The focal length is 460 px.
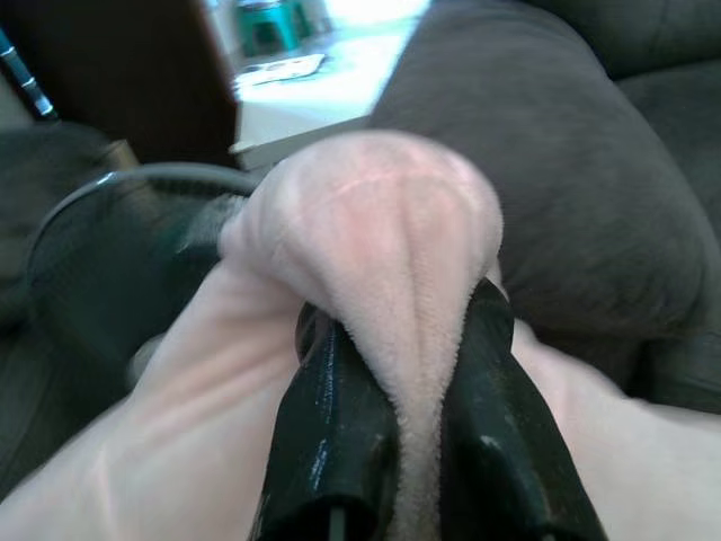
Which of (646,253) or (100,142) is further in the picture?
(100,142)

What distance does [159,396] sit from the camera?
0.124m

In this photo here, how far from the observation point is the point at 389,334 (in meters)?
0.060

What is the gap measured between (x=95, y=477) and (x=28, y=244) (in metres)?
0.438

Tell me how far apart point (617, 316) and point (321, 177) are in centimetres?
27.7

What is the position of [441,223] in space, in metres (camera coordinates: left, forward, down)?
(-0.012, 0.068, -0.006)

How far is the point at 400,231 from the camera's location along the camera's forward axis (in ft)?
0.215

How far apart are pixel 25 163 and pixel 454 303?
579mm

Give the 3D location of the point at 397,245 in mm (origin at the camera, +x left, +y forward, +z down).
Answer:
(-5, 65, -3)

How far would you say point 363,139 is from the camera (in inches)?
3.05

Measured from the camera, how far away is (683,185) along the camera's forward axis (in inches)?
12.68

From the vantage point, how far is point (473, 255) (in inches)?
2.73

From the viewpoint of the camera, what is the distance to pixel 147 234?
43.5 centimetres

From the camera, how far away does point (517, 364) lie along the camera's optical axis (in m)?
0.062

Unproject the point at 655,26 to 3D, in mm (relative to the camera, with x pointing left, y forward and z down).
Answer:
(-399, 622, -322)

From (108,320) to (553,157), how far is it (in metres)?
0.390

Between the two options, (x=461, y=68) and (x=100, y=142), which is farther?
(x=100, y=142)

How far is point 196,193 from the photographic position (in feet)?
1.439

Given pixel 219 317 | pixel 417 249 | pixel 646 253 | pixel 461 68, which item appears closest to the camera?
pixel 417 249

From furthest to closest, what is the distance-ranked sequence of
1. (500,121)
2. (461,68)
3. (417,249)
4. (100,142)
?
(100,142), (461,68), (500,121), (417,249)

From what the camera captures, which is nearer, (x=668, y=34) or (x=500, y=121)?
(x=500, y=121)

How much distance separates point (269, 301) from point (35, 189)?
1.610 feet
